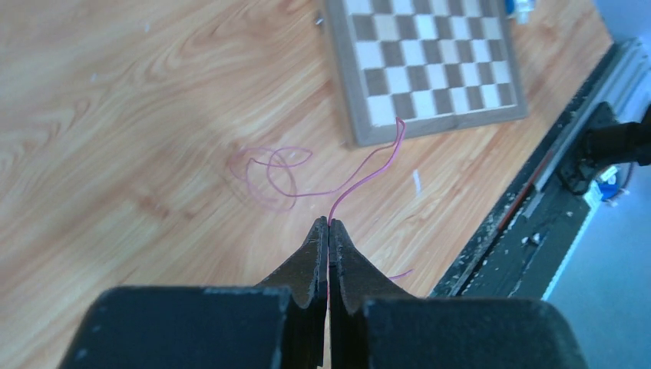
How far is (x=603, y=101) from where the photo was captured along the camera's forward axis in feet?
1.938

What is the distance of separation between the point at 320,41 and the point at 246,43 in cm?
8.2

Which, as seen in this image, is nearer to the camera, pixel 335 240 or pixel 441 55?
pixel 335 240

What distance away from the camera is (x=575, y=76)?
0.571 metres

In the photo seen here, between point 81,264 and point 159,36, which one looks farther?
point 159,36

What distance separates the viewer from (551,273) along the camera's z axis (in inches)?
19.37

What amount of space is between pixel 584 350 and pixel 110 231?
2.176 ft

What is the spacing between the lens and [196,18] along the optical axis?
1.028 ft

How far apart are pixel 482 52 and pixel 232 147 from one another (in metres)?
0.349

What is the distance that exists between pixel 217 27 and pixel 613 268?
0.706 meters

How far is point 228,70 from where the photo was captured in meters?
0.323

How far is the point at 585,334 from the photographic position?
0.516 m

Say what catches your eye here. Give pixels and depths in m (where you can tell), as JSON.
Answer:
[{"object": "worktop", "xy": [116, 92], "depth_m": 0.282}, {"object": "pink cable", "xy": [367, 179]}]

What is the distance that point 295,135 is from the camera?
34.7 cm

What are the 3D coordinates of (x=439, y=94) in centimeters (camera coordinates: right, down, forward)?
(13.1, -11.3, 40.1)

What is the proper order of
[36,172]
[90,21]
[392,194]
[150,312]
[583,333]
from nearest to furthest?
[150,312] < [36,172] < [90,21] < [392,194] < [583,333]

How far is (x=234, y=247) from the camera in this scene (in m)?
0.313

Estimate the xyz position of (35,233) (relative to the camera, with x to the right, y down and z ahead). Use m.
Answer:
(-0.228, 0.035, 0.252)
